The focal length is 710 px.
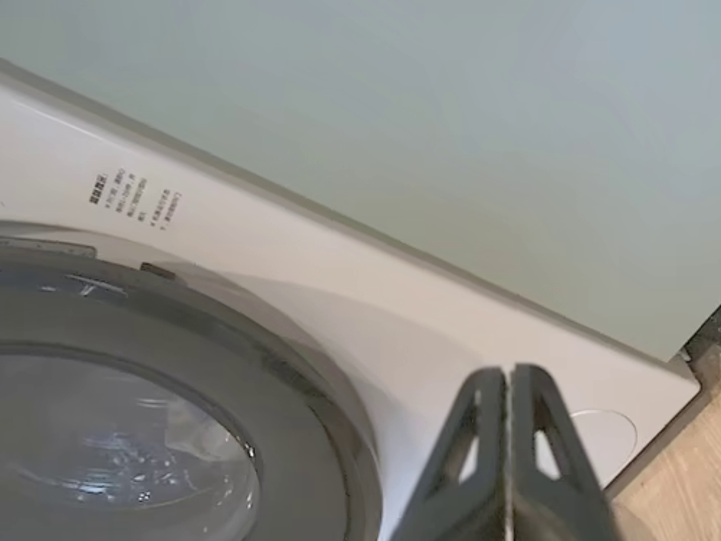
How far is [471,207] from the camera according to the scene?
466 mm

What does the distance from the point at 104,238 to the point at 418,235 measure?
7.58 inches

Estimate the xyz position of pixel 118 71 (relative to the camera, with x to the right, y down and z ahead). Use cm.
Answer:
(-12.6, -10.6, 41.3)

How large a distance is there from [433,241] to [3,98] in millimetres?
253

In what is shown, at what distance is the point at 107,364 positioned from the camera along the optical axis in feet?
1.605

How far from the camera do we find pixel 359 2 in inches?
15.59

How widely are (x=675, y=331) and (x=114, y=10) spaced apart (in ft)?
1.446

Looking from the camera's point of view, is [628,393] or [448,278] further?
[628,393]

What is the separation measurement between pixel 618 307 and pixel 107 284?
0.348 meters

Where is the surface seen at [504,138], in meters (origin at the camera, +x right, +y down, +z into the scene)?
(0.090, -0.083, 0.440)

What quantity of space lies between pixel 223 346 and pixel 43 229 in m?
0.125

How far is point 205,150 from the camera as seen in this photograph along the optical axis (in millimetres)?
442

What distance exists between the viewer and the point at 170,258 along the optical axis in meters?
0.480

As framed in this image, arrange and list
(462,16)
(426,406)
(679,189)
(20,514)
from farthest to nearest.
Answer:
(20,514), (426,406), (679,189), (462,16)

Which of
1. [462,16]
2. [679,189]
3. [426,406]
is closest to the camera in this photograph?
[462,16]

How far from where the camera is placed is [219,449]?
60.1 cm

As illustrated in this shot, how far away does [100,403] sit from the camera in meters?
0.564

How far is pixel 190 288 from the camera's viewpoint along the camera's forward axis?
488 millimetres

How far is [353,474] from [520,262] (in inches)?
8.12

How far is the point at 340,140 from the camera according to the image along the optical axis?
17.23 inches

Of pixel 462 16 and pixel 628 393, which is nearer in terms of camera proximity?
pixel 462 16

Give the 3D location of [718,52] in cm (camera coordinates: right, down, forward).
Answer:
(22.4, -13.9, 41.4)

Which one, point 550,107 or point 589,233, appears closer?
point 550,107
